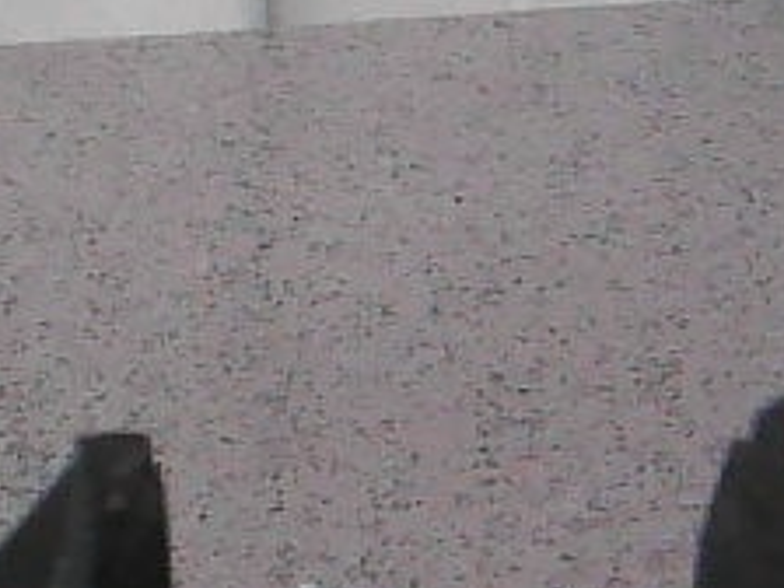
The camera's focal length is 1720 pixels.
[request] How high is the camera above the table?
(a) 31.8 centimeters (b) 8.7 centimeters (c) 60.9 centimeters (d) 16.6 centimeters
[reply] a
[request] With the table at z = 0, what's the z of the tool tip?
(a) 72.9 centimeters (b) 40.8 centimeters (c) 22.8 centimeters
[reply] c
